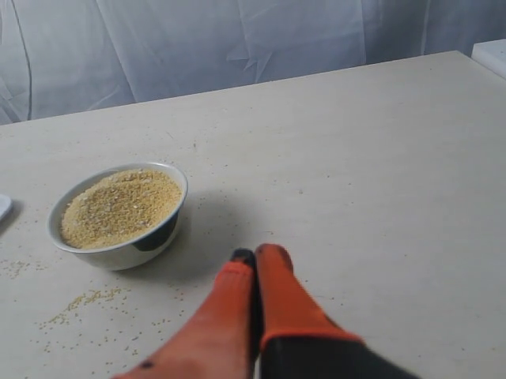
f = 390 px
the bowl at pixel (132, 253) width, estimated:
11.5 cm
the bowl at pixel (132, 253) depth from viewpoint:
31.8 cm
